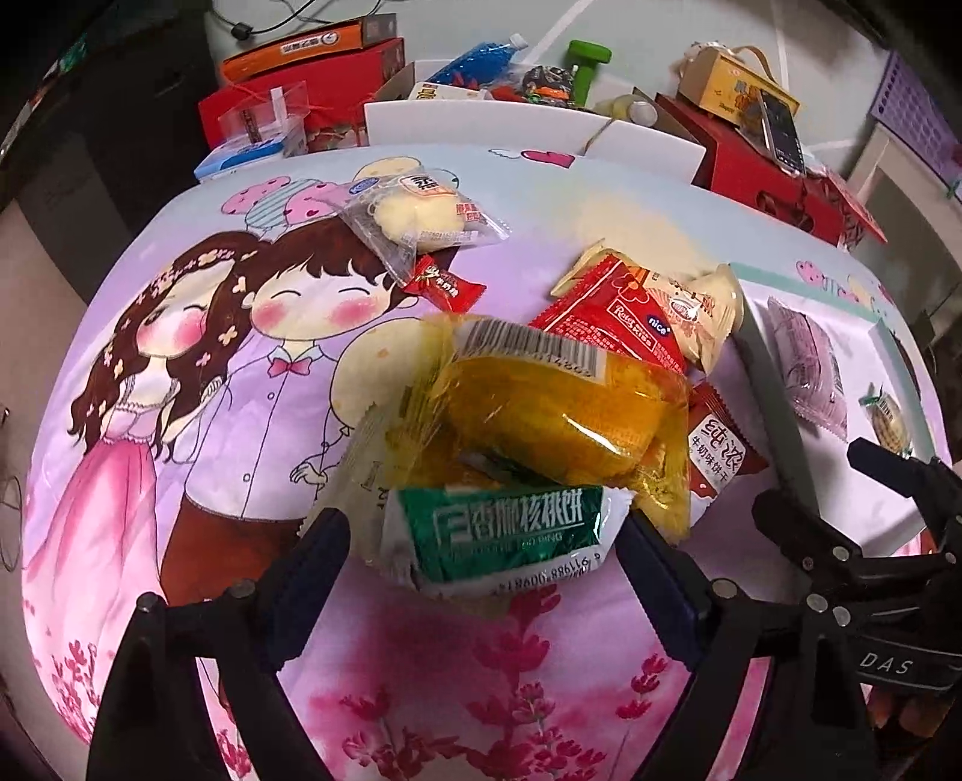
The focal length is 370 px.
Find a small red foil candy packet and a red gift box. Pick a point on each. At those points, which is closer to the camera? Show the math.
Small red foil candy packet: pixel (452, 294), depth ~ 19.7 cm
Red gift box: pixel (733, 169), depth ~ 34.0 cm
Compare the depths: 19.7 < 34.0
Closer: small red foil candy packet
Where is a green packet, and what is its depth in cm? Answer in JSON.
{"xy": [445, 540], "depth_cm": 9.6}
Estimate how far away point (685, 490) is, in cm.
11.1
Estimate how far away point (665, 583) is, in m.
0.075
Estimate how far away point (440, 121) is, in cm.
31.5
